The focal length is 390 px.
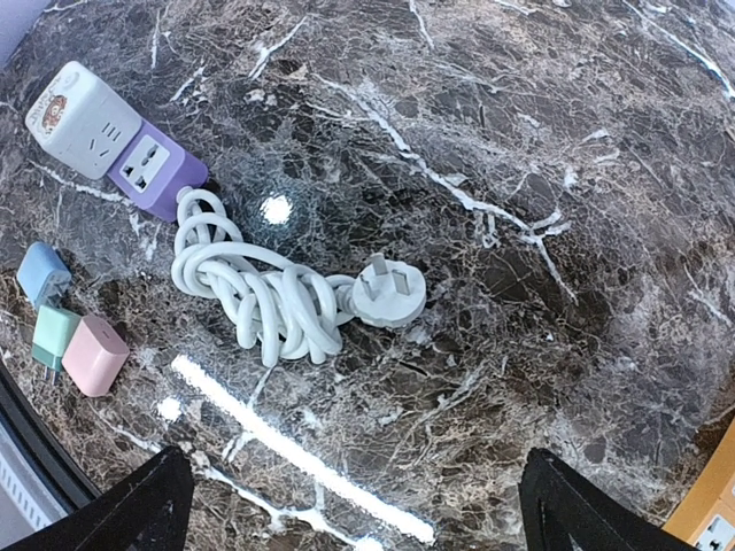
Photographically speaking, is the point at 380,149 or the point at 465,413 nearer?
the point at 465,413

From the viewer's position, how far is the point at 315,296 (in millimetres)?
200

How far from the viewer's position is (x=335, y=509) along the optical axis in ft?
0.696

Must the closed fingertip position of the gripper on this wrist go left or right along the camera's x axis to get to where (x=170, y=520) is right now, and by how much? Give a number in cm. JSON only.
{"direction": "left", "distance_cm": 4.8}

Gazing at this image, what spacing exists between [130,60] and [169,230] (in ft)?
0.648

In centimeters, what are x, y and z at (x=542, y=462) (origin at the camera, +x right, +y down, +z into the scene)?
(4.7, 4.7, 8.4)

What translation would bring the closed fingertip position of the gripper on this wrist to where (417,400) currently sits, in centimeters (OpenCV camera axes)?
(3.4, 1.8, 12.2)

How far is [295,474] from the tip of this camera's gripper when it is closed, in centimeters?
14.8

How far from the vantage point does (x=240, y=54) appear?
0.271m

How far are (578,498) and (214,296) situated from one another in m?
0.212

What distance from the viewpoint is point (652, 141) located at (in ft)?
0.693

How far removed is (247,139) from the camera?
0.843 feet

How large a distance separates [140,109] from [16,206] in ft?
0.599

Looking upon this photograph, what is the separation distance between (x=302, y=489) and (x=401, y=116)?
0.244 metres

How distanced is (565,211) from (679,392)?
14.2cm

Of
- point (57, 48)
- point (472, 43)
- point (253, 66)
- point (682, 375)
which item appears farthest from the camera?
point (57, 48)

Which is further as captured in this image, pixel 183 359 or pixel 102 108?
pixel 183 359

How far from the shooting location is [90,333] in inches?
8.92

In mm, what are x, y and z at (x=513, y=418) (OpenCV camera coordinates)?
(91, 82, 205)

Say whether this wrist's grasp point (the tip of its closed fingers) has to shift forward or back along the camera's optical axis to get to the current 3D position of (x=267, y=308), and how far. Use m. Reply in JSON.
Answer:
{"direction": "forward", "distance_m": 0.098}

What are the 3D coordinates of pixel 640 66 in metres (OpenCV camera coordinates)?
(0.219, -0.163, 0.219)

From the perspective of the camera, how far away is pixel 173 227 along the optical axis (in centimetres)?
25.7

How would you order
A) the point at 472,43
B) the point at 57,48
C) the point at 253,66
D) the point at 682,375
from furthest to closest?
the point at 57,48
the point at 253,66
the point at 472,43
the point at 682,375

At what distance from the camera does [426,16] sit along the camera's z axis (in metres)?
0.251

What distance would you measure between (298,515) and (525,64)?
0.338 metres

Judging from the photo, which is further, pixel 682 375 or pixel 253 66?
pixel 253 66

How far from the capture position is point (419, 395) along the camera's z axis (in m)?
0.215
